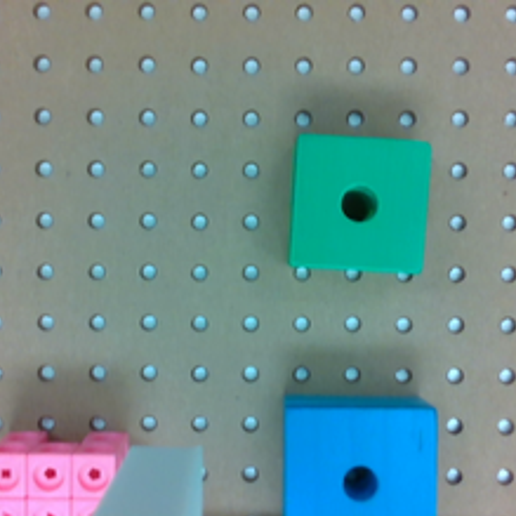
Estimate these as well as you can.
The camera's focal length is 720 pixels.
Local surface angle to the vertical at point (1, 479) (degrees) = 84 deg
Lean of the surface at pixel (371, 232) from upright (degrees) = 90 deg
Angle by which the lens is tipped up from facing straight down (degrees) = 2 deg
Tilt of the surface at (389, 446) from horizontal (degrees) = 2 deg
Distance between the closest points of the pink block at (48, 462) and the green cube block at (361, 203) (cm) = 12.9 cm
